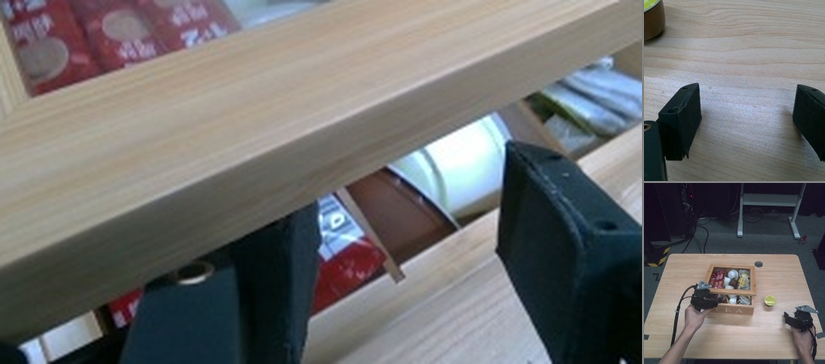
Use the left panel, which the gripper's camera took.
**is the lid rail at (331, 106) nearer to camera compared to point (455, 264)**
yes

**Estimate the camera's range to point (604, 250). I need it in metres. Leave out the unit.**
0.068

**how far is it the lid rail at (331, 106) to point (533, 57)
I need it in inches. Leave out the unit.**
1.5

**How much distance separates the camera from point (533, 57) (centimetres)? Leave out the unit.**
8.7

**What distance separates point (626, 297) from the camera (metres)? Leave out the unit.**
0.070

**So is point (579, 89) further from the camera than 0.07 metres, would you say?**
yes

